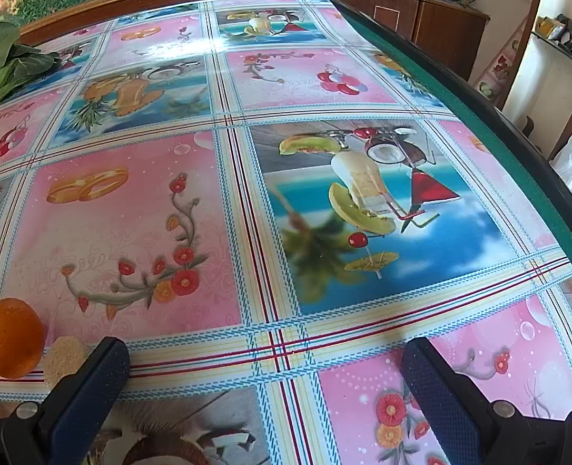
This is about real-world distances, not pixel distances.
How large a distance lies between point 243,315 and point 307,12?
42.7cm

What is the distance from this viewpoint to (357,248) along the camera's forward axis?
14.4 centimetres

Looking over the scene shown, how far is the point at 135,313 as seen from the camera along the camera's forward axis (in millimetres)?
118

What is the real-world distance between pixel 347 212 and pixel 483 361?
95mm

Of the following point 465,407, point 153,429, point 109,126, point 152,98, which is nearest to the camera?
point 465,407

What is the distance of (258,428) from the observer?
9.4cm

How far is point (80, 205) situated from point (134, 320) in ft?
0.27

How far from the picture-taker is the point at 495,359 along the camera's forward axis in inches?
4.35

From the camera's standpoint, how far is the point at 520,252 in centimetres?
14.8

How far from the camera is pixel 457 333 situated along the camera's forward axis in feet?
0.39

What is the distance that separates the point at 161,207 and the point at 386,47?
33.3cm

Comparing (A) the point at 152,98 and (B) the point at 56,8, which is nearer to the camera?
(A) the point at 152,98

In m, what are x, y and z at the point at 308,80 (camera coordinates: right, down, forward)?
(0.020, -0.126, 0.249)

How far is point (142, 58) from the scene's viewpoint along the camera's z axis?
0.936 ft

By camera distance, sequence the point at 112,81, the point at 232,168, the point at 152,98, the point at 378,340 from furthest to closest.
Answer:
the point at 112,81, the point at 152,98, the point at 232,168, the point at 378,340

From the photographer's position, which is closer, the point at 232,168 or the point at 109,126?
the point at 232,168

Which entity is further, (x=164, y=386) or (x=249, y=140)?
(x=249, y=140)

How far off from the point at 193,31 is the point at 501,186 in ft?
1.20

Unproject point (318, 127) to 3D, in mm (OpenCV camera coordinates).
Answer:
(22, -68, 202)

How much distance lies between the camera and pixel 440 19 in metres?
1.02

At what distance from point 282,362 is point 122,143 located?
0.17 meters

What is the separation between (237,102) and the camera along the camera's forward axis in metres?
0.22

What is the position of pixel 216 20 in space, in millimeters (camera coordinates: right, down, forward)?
(-85, -277, 351)
